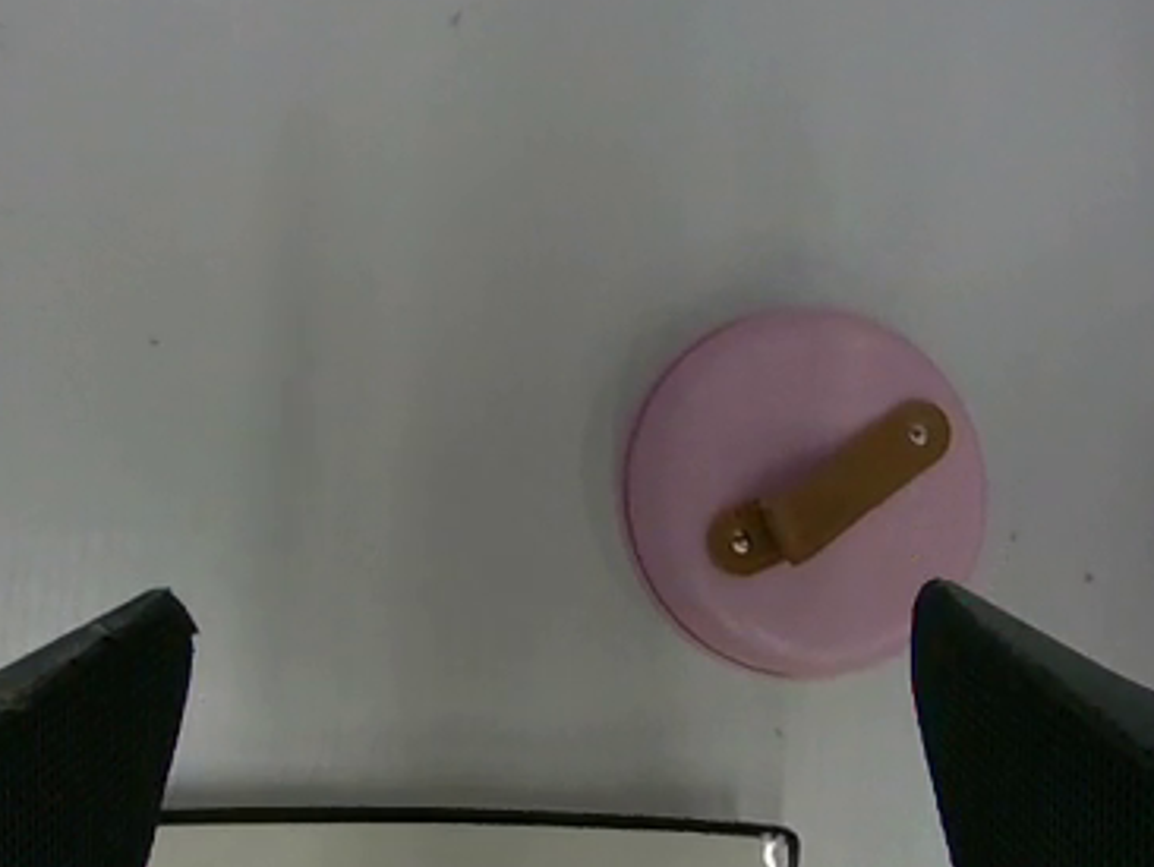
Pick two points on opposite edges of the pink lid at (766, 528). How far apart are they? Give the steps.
Actual size ≈ 10.6 cm
Edges: (676, 619), (932, 363)
Size in pixels = √((932 − 676)² + (619 − 363)²) = 362 px
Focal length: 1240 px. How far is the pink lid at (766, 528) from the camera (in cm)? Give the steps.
Depth = focal length × actual size ÷ size in pixels = 1240 × 10.6 ÷ 362 = 36.3 cm
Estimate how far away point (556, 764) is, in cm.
34.8
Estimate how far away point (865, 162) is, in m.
0.387
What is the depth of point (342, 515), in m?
0.342
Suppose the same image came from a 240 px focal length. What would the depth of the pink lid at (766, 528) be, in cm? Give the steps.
Depth = focal length × actual size ÷ size in pixels = 240 × 10.6 ÷ 362 = 7.0 cm
